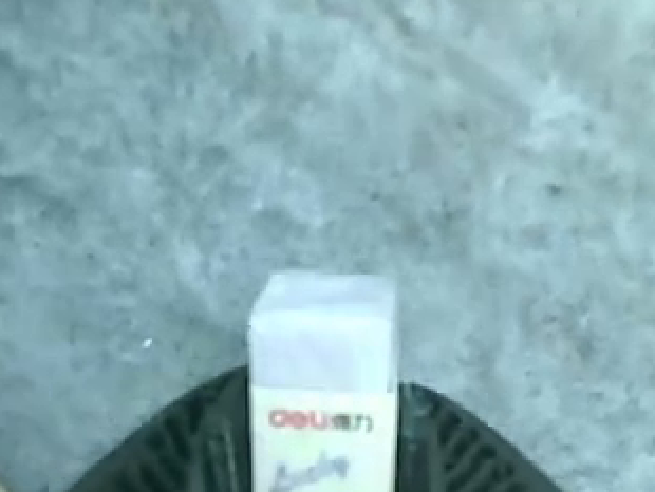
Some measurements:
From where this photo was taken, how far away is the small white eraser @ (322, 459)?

around 111 mm

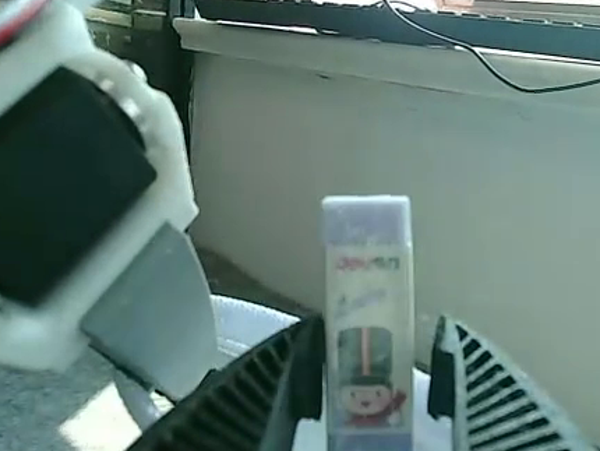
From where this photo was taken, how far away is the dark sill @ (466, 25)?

around 426 mm

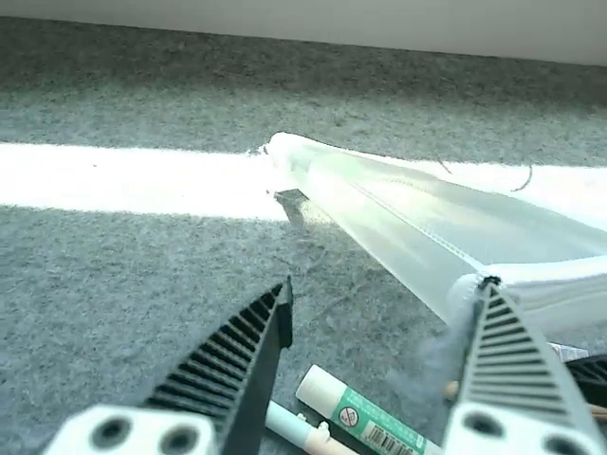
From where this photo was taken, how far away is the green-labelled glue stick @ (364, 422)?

around 215 mm

